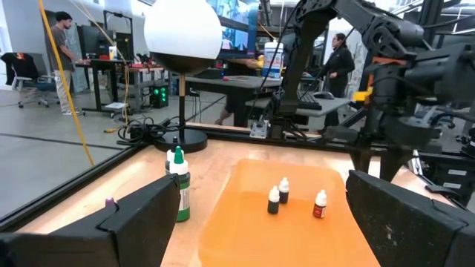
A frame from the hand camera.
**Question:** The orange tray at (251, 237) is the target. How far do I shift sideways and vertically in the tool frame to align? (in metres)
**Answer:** right: 0.007 metres, down: 0.207 metres

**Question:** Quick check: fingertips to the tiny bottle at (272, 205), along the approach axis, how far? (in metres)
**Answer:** approx. 0.244 metres

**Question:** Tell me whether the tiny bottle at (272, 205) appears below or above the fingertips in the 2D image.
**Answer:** below

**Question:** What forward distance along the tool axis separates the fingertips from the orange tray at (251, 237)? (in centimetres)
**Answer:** approx. 18.5 centimetres

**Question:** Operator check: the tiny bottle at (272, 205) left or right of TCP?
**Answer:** right

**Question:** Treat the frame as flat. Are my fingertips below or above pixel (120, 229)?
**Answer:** above

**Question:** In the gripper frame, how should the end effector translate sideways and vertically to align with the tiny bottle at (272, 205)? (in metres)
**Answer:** right: 0.045 metres, down: 0.192 metres

